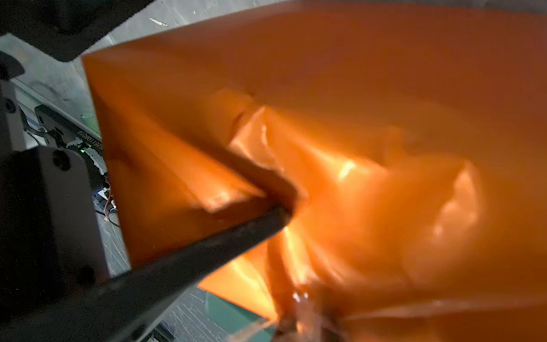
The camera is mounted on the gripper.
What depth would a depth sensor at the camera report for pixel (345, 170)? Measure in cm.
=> 6.2
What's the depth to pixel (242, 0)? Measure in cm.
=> 19.5
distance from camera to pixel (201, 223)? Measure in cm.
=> 8.9
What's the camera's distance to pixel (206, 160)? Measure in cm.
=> 8.0
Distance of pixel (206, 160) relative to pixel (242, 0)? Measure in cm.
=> 15.3
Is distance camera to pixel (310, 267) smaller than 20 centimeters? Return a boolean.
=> true
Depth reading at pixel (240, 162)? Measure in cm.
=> 7.5
